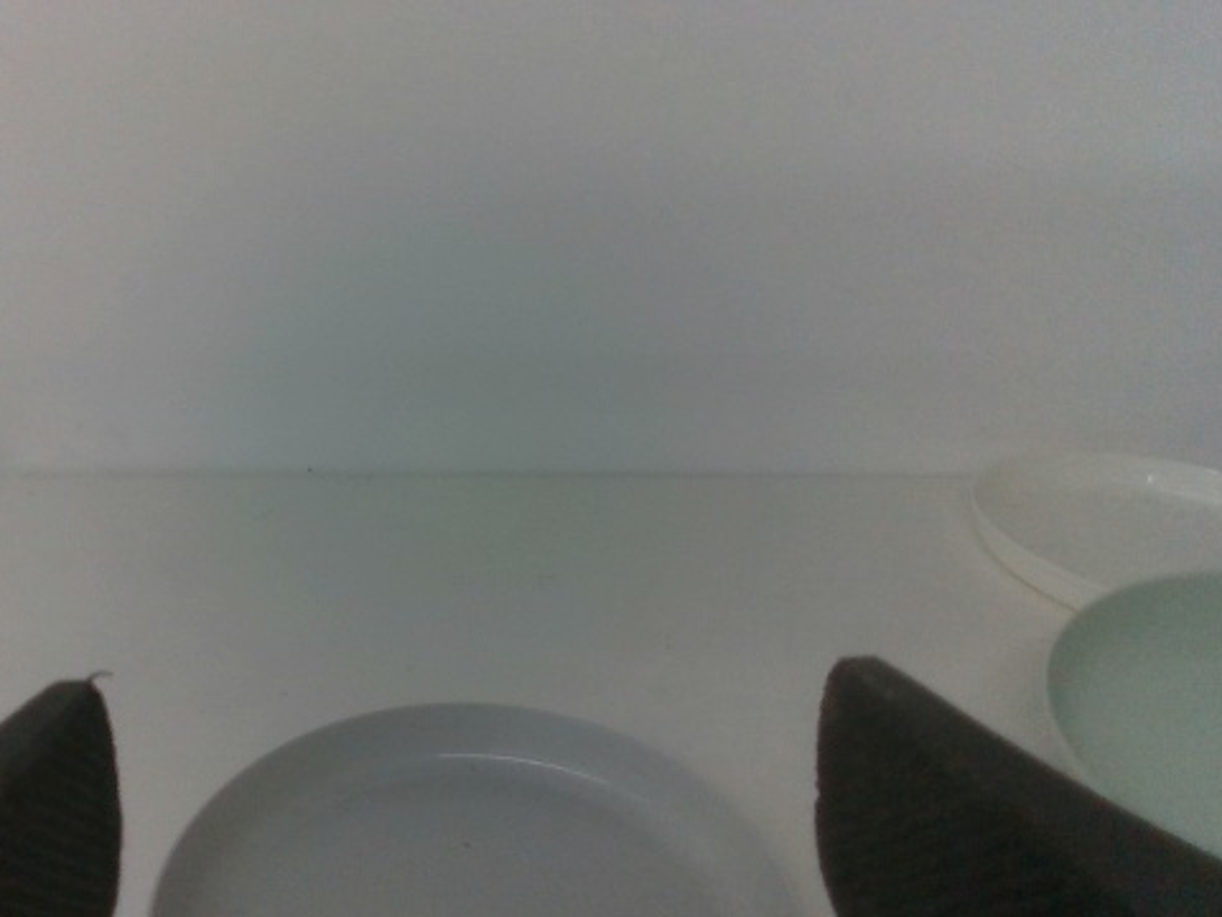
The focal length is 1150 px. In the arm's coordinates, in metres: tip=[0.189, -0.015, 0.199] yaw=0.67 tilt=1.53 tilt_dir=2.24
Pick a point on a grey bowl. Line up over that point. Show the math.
Grey bowl: pixel (469, 816)
Spot straight below the gripper: below the picture
Gap right in the picture: about 0.017 m
Gap up in the picture: about 0.206 m
Picture right, in the arm's axes = (cos(yaw), sin(yaw)) = (cos(0.67), sin(0.67)) = (0.784, 0.621)
Picture up, in the arm's axes = (-sin(yaw), cos(yaw)) = (-0.621, 0.784)
Move = gap right * picture right + gap up * picture up = 0.017 * (0.784, 0.621) + 0.206 * (-0.621, 0.784) = (-0.115, 0.172) m
New position = tip + move = (0.189, -0.015) + (-0.115, 0.172) = (0.074, 0.157) m
Distance to move = sqrt((-0.115)^2 + 0.172^2) = 0.207 m
Lined up before the move (within 0.02 m)? 0.207 >= 0.02, so no
